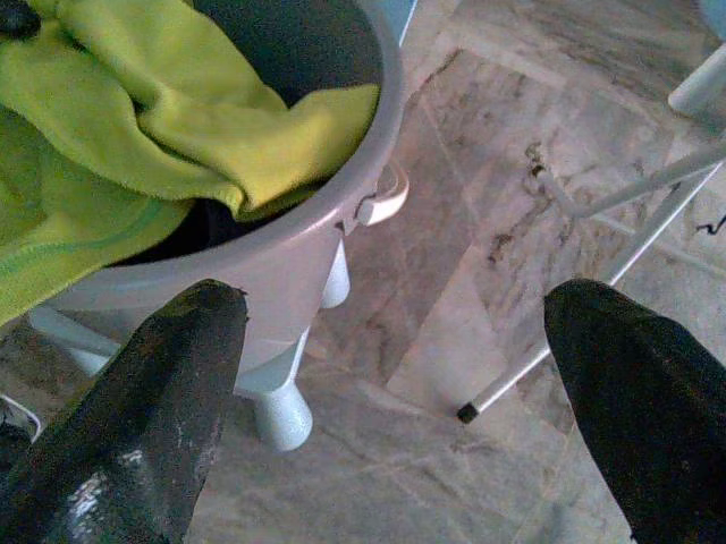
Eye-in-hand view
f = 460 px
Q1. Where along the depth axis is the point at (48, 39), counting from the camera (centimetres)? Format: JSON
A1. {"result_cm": 26.1}

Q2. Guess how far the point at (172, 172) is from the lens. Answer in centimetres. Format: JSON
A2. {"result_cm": 22.2}

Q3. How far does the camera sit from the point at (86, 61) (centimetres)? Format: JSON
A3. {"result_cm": 24.9}

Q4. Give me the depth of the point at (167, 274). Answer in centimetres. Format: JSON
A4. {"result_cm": 20.4}

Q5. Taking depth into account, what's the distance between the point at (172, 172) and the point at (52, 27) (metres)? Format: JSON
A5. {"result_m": 0.141}

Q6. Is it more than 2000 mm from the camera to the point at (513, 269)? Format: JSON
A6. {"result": false}

